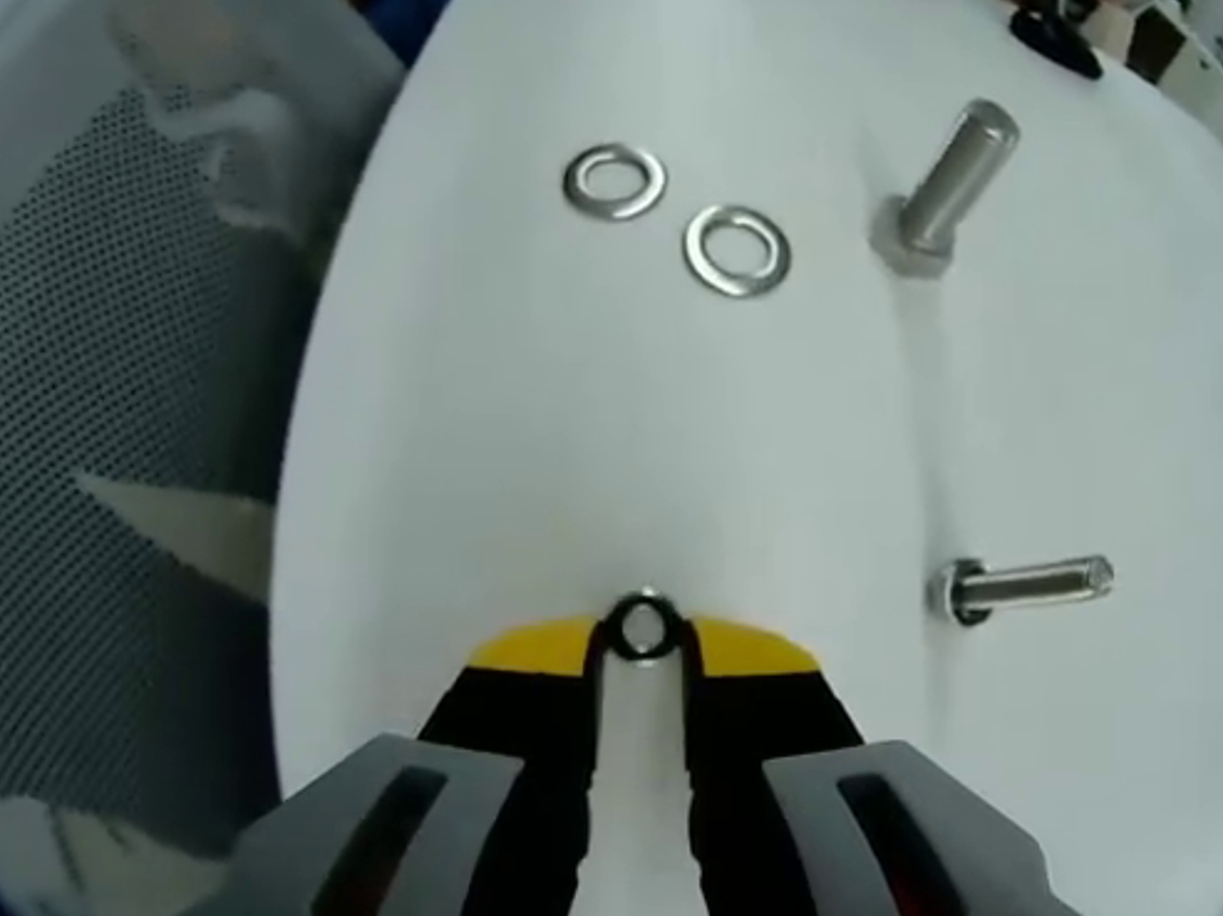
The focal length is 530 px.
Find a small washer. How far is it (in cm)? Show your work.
Pixel: (599, 207)
Opposite edges: (564, 182), (666, 182)
Size in the image = 666 - 564 = 102 px
Actual size ~ 3.6 cm
Depth = focal length * actual size / size in the image = 530 * 3.6 / 102 = 18.7 cm
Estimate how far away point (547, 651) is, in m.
0.088
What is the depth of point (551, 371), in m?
0.149
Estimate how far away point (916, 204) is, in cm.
14.7
